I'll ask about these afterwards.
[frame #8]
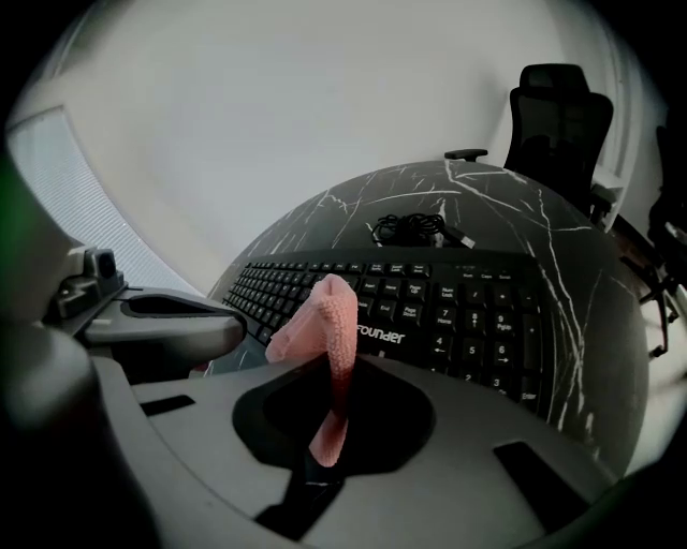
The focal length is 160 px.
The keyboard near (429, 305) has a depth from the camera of four inches.
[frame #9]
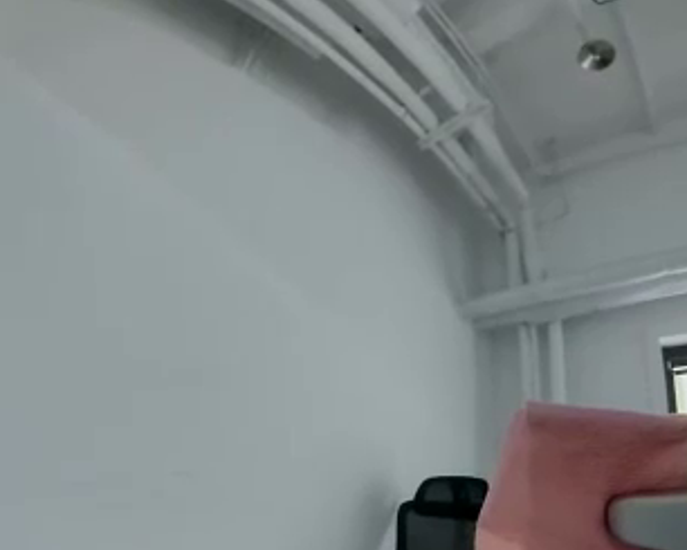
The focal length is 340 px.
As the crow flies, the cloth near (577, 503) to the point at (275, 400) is forty-one inches.
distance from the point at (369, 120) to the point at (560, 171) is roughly fifty-five inches
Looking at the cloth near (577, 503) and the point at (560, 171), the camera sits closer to the cloth near (577, 503).
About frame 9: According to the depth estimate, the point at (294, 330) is forty-eight inches from the camera.
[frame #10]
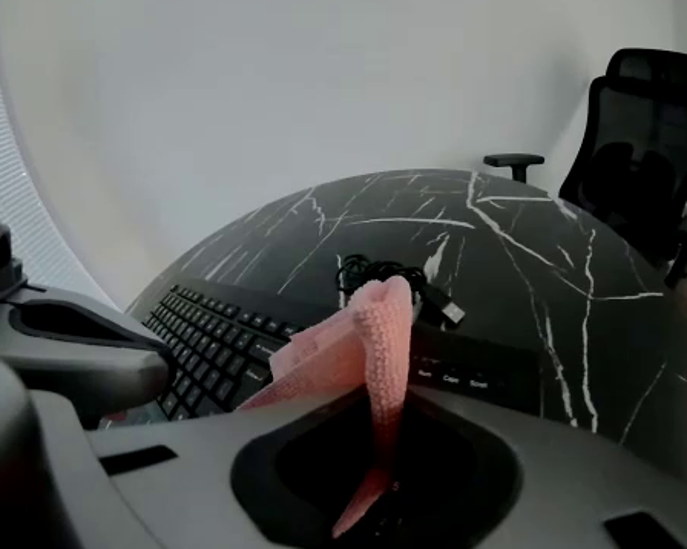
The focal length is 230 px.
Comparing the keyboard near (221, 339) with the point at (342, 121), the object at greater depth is the point at (342, 121).
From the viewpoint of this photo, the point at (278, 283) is eleven inches away.
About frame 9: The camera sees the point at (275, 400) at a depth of forty-two inches.
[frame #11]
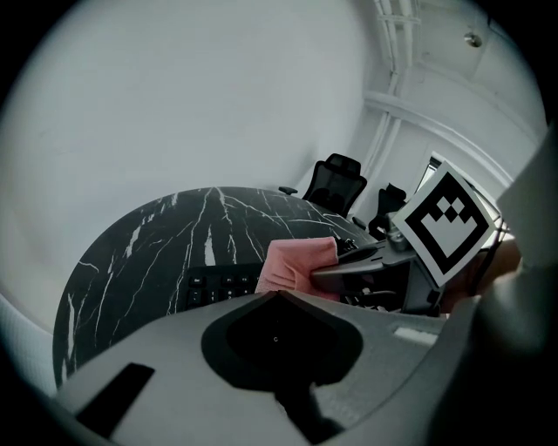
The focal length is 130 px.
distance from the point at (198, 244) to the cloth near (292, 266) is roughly six inches
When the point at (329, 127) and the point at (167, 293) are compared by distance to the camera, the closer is the point at (167, 293).
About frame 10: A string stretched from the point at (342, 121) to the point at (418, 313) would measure twenty-eight inches.
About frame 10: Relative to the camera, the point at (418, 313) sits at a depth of six inches.
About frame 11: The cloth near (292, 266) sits seven inches from the camera.
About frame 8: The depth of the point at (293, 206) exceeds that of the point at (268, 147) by eight inches.
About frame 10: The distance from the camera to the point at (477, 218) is nine inches.
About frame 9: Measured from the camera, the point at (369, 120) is eighty-one inches away.
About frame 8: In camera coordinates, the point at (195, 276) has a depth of thirty-four inches.
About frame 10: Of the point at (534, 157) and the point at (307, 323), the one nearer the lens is the point at (307, 323).
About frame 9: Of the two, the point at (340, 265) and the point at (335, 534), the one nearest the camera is the point at (335, 534).
